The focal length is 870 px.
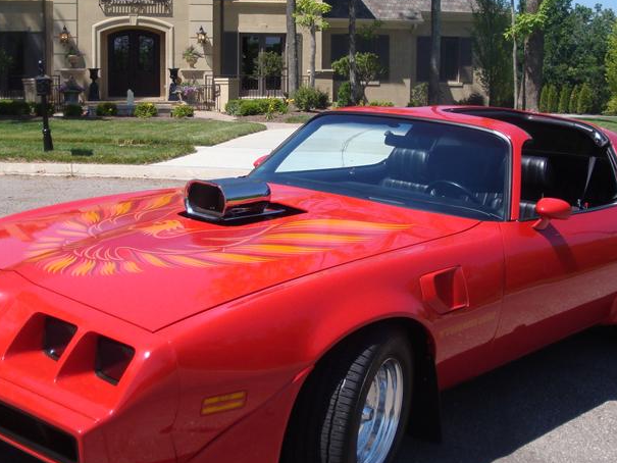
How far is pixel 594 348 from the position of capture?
5.42 m

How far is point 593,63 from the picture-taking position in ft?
214

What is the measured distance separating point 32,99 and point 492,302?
28222 mm

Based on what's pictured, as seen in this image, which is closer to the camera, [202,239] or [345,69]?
[202,239]

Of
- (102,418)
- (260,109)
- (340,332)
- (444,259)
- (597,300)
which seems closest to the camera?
(102,418)

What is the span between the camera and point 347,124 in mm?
4881

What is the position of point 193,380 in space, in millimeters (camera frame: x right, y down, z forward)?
(-347, 448, 2636)

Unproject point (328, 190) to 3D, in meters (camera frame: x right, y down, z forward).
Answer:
(0.10, -0.21, 4.35)

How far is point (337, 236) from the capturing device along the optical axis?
11.5 ft

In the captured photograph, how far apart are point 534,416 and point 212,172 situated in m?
9.39

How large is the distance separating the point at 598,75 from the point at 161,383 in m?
65.6

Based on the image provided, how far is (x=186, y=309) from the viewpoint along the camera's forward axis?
276 centimetres

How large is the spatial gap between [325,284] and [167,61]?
2764 centimetres

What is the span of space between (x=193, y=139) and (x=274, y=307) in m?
15.1

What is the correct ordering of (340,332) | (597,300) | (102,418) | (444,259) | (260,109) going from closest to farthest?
1. (102,418)
2. (340,332)
3. (444,259)
4. (597,300)
5. (260,109)

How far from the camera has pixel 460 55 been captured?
3443cm

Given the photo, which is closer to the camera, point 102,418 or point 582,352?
point 102,418

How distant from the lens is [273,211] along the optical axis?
391 centimetres

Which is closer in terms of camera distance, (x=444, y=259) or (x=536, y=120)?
(x=444, y=259)

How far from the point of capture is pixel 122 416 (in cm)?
251

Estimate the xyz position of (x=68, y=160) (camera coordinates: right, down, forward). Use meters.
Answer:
(-3.86, -1.14, 13.88)

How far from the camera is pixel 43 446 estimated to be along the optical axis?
2.70 metres

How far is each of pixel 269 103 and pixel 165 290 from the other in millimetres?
23204
